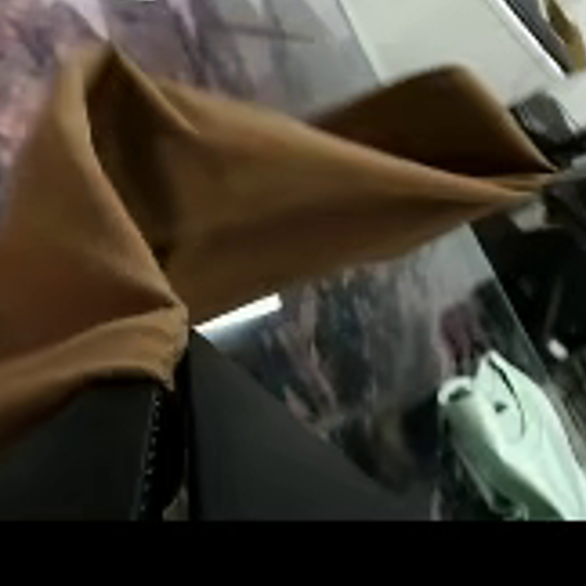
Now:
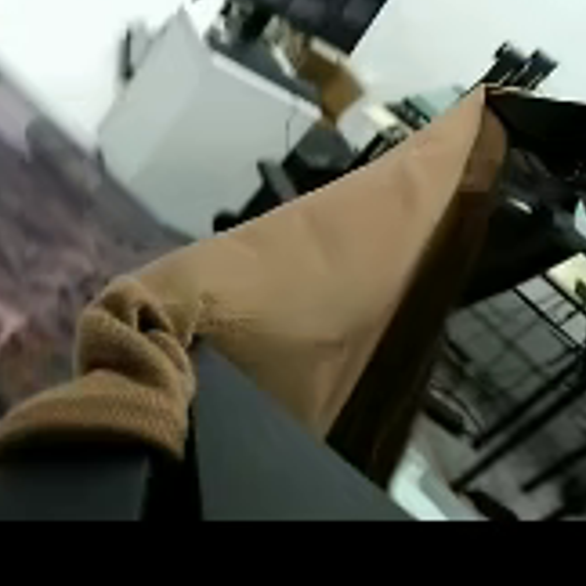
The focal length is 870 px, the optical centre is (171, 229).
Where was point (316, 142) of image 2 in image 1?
[540, 105]
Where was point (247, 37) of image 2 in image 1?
out of view
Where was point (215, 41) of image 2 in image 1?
out of view
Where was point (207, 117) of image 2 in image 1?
[444, 39]
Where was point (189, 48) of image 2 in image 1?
out of view
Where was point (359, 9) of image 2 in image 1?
out of view
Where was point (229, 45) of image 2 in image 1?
out of view
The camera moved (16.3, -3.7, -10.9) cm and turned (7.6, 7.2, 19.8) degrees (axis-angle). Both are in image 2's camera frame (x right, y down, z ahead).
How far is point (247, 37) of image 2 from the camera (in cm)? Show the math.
Same point in image 1: out of view, so can't triangulate
Estimated depth ≈ 278.5 cm
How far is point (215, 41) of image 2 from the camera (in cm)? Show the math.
Same point in image 1: out of view, so can't triangulate
Estimated depth ≈ 257.4 cm
